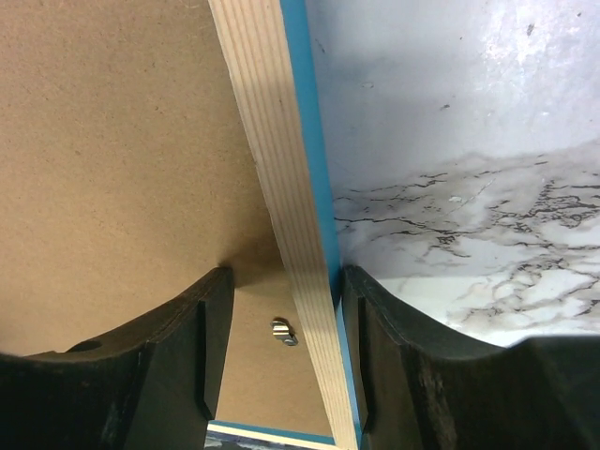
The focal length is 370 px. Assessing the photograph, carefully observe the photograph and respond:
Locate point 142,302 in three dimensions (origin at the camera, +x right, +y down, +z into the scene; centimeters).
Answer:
(-8.0, 3.8, 18.4)

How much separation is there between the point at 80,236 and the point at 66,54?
0.082 m

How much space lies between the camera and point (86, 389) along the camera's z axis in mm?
49

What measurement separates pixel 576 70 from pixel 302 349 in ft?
0.494

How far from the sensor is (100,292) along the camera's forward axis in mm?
187

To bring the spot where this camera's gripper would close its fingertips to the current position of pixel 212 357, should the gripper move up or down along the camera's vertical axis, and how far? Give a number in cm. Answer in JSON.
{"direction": "down", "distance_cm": 2.0}

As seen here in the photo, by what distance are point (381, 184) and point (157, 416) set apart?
0.087 meters

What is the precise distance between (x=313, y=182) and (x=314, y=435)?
0.208 metres

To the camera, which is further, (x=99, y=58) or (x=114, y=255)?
(x=114, y=255)

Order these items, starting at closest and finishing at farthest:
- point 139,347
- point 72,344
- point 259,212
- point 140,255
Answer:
1. point 139,347
2. point 259,212
3. point 140,255
4. point 72,344

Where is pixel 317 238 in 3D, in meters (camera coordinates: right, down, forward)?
(0.005, 0.004, 0.121)

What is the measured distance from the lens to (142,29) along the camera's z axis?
0.096 meters

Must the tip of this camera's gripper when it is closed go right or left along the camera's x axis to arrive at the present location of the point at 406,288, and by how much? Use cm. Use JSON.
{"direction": "right", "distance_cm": 4.8}

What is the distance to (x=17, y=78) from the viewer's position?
0.115 metres

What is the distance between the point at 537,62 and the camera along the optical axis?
0.086m

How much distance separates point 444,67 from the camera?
0.091 m

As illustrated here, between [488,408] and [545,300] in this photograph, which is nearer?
[488,408]

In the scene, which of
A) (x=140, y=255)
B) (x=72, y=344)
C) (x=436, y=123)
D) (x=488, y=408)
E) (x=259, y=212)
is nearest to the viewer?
(x=488, y=408)

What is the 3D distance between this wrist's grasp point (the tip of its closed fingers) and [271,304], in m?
0.021

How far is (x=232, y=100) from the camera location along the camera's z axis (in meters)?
0.104

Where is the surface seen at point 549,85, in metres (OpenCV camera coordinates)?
(0.060, -0.034, 0.089)

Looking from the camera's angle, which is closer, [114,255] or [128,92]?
[128,92]

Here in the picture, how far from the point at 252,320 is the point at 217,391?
0.057 m

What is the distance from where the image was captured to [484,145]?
10.2 cm

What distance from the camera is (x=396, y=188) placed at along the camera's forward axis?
0.387ft

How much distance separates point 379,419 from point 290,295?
0.077 meters

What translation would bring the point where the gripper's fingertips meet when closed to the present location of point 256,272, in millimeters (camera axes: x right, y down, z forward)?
(-13, -1, 2)
